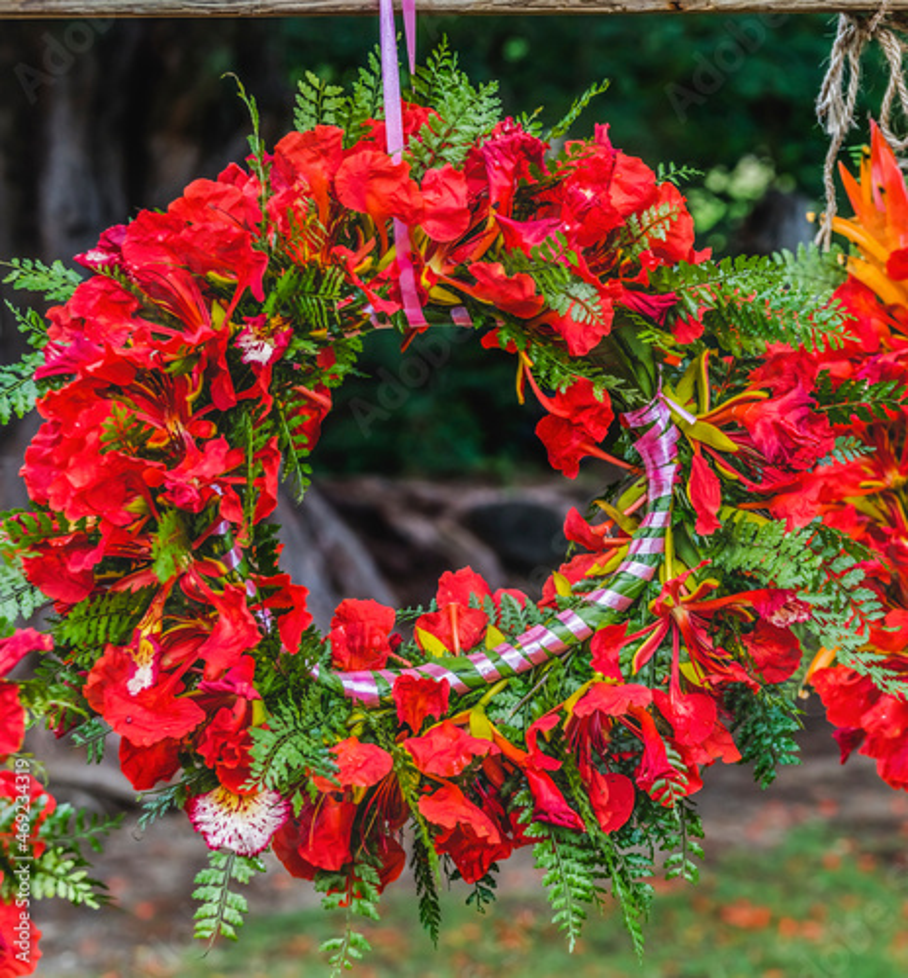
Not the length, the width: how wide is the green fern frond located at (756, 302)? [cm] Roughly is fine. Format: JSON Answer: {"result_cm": 5}
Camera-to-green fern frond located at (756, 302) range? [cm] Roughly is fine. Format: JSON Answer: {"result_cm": 82}
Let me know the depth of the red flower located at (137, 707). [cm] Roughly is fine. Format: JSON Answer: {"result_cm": 77}
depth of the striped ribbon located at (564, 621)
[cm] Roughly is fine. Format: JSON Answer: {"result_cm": 83}
